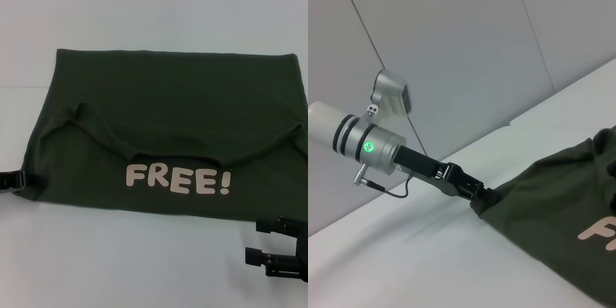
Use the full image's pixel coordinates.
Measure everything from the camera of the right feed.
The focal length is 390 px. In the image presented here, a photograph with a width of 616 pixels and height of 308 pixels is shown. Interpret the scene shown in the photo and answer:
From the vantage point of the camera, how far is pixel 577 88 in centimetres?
97.6

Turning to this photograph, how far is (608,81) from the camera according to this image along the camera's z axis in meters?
0.912

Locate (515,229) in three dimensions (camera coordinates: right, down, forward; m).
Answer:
(0.065, 0.091, 0.472)

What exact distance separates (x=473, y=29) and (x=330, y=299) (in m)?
0.648

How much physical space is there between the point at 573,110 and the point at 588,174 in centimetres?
33.0

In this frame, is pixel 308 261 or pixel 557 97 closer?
pixel 308 261

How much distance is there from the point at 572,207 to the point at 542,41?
63.2 cm

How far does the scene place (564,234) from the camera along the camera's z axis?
42.1 centimetres

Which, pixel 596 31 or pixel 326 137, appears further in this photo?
pixel 596 31

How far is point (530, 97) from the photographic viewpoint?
39.19 inches

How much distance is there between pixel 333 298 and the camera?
0.527m

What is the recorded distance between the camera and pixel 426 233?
1.909ft

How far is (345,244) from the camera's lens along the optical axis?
681 millimetres

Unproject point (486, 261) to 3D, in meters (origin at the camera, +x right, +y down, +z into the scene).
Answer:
(0.028, 0.122, 0.442)

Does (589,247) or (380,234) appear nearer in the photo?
(589,247)

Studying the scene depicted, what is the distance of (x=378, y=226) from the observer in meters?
0.697

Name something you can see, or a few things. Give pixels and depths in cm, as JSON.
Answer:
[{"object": "shirt", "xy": [577, 212], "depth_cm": 45.1}]

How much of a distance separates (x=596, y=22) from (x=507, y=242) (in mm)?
803
